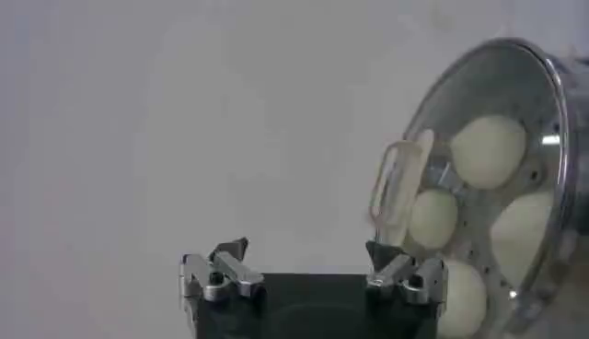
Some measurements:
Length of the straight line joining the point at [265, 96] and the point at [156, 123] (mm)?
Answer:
roughly 242 millimetres
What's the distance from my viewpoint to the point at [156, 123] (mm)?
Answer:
The point at [156, 123] sits about 649 millimetres away.
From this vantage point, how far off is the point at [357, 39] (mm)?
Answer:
The point at [357, 39] sits about 597 millimetres away.
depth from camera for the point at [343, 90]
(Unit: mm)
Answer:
Its depth is about 604 millimetres.
